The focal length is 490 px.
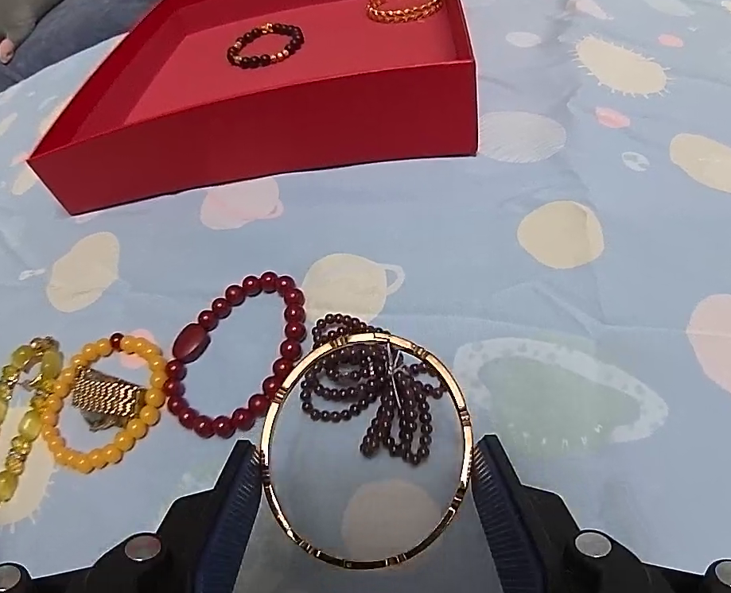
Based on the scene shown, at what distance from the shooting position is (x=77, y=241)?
24.9 centimetres

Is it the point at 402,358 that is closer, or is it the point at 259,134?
the point at 402,358

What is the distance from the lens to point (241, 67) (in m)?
0.33

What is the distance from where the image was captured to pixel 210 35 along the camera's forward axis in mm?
381

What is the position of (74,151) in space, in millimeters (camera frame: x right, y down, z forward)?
(-154, -80, 221)

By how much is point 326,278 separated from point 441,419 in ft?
0.24

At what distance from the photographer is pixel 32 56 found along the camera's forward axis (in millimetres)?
834

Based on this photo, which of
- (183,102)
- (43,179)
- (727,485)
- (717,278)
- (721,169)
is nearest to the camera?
(727,485)

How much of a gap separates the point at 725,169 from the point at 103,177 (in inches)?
12.81

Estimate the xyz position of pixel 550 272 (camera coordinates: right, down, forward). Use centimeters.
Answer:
(7.0, -1.0, 17.7)

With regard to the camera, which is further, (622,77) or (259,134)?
(622,77)

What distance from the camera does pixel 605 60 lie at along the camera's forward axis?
25.7 centimetres

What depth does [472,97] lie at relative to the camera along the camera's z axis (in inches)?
7.69

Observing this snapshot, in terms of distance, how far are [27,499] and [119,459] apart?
0.06m

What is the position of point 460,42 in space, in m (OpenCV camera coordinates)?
(0.051, -0.139, 0.239)

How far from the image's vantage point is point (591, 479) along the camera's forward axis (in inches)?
5.19

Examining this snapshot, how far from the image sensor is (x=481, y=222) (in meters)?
0.20

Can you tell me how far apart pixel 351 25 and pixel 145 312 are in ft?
0.87

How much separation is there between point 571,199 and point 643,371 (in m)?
0.08

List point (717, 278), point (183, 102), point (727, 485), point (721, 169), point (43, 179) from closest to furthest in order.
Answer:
point (727, 485), point (717, 278), point (721, 169), point (43, 179), point (183, 102)

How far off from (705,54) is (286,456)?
0.37 metres

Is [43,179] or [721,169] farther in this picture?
[43,179]

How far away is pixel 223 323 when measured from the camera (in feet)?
0.63
